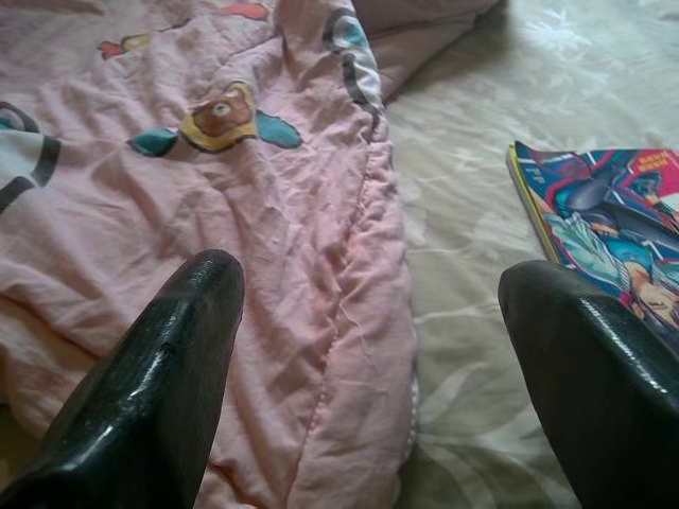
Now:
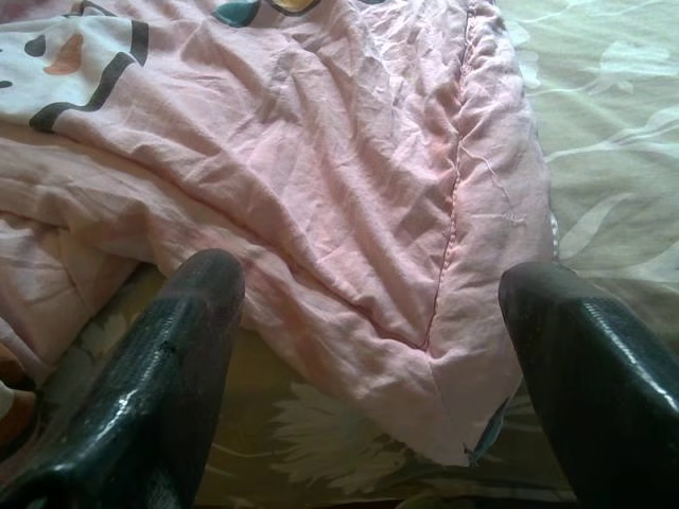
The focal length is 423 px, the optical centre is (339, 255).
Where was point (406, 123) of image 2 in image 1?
[297, 273]
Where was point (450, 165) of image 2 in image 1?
[329, 324]
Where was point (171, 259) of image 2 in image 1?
[25, 407]
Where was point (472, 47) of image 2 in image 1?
[364, 209]
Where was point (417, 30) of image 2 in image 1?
[319, 183]
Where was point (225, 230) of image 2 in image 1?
hidden
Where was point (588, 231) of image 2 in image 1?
[447, 397]
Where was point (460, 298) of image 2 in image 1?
[319, 467]
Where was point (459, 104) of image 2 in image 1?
[345, 263]
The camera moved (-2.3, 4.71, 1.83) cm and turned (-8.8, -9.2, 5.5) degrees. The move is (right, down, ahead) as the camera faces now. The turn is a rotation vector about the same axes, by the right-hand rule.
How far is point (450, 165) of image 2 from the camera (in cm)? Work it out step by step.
In image 1: (329, 324)
Lens distortion: small
Corrected for the turn = (329, 324) rotated by (8.8, 9.2, -5.5) degrees = (401, 256)
Disparity in y = 256 - 165 = 91 px
Pixels from centre = 256 - 255 = 1 px
Depth = (focal length * move down - pixels from centre * move ahead) / disparity = (423 * 4.71 - 1 * 1.83) / 91 = (1992.33 - 1.83) / 91 = 1990.5 / 91 = 21.9 cm
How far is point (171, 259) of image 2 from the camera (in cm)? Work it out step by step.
In image 1: (25, 407)
Lens distortion: small
Corrected for the turn = (25, 407) rotated by (8.8, 9.2, -5.5) degrees = (141, 349)
Disparity in y = 349 - 259 = 90 px
Pixels from centre = 349 - 255 = 94 px
Depth = (focal length * move down - pixels from centre * move ahead) / disparity = (423 * 4.71 - 94 * 1.83) / 90 = (1992.33 - 172.02) / 90 = 1820.31 / 90 = 20.2 cm
